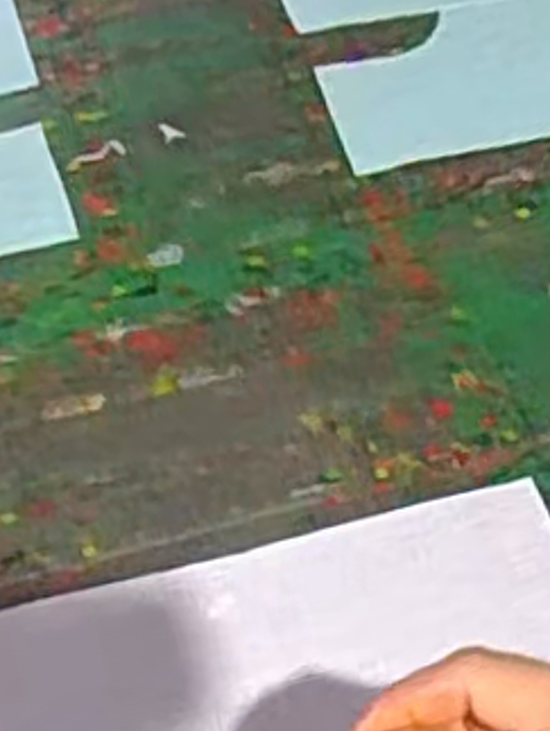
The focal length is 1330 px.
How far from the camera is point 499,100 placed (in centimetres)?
92.8

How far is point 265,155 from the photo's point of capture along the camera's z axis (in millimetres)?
890

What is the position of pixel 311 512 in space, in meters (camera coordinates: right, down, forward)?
(0.019, 0.078, 0.706)

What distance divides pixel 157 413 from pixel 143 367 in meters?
0.035

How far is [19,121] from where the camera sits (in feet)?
3.068

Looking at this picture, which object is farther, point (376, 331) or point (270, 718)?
point (376, 331)

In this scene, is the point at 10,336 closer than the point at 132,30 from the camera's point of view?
Yes

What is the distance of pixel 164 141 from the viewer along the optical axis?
902 millimetres

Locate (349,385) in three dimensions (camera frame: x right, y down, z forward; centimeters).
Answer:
(4.3, 1.2, 75.6)

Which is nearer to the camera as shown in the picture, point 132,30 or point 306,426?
point 306,426

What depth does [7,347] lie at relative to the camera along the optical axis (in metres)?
0.792

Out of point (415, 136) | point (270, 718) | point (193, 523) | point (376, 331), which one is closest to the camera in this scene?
point (270, 718)

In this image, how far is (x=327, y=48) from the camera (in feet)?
3.160

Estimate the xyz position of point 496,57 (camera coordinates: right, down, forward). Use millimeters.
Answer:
(158, -217, 958)

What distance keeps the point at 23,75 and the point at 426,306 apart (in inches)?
13.82

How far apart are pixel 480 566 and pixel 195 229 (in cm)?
29.7

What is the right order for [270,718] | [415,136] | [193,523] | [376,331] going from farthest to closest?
1. [415,136]
2. [376,331]
3. [193,523]
4. [270,718]

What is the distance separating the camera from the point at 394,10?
3.261ft

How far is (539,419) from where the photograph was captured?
73.3cm

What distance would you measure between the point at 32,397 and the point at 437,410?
0.751 ft

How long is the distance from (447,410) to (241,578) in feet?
0.512

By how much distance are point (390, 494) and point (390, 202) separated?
221mm

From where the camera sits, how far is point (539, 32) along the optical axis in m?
0.974
